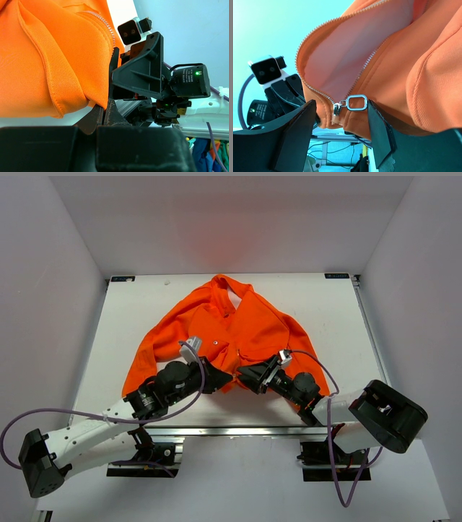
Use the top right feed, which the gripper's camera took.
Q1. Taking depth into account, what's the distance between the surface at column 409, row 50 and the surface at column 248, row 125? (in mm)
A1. I get 327 mm.

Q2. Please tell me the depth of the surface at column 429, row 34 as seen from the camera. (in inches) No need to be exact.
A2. The camera is 5 in from the surface at column 429, row 34.

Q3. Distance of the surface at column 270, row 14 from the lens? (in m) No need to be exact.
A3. Close to 0.67 m.

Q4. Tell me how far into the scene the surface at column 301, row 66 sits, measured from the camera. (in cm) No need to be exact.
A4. Looks like 14 cm.

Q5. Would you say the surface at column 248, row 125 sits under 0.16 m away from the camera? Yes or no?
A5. No.

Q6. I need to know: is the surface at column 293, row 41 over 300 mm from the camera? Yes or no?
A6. Yes.

